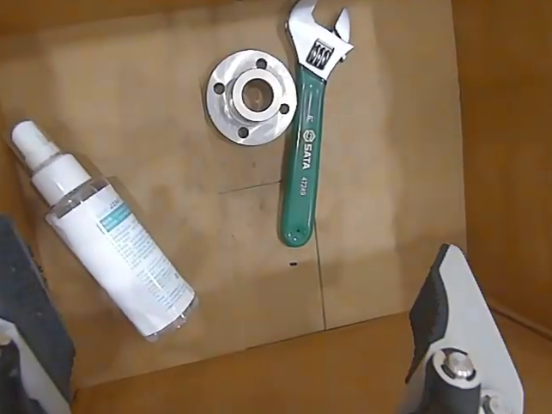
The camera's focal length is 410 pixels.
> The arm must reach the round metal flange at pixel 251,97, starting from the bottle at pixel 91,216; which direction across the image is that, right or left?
Right.
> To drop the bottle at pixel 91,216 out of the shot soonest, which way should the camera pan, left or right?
Right.
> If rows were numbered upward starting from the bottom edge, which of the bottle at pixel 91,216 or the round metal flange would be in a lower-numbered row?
The bottle.
